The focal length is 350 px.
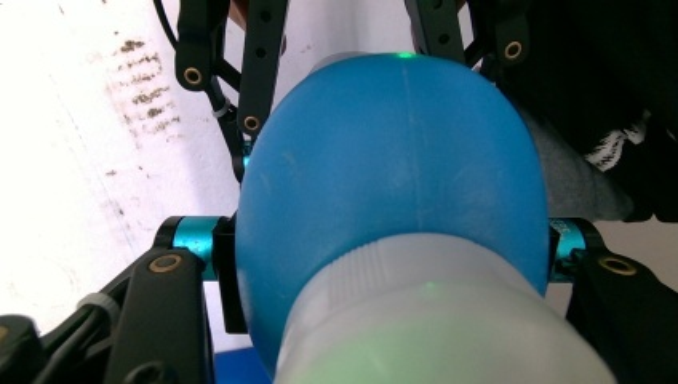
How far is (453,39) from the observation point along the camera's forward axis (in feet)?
0.334

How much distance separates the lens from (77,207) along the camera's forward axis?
0.902 ft

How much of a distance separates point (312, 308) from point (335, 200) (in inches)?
1.01

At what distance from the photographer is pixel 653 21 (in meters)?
0.257

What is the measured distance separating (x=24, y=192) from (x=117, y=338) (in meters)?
0.293

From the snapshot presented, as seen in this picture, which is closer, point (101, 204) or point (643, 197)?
point (101, 204)

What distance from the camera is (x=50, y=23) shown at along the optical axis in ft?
0.764

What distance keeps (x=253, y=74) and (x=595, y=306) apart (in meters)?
0.108

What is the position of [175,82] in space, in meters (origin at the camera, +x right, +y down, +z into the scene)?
(-0.117, -0.078, 0.246)

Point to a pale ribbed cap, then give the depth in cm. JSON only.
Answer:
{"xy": [432, 319], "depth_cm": 5.4}

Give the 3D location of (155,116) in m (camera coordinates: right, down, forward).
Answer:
(-0.134, -0.056, 0.253)

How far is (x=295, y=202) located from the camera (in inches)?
3.26

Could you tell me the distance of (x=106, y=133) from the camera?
0.257 metres

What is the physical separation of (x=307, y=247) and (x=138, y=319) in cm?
3.7

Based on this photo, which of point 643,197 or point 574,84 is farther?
point 643,197

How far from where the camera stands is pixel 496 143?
83mm

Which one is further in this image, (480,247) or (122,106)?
(122,106)

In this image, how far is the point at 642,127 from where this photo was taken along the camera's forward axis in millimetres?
312
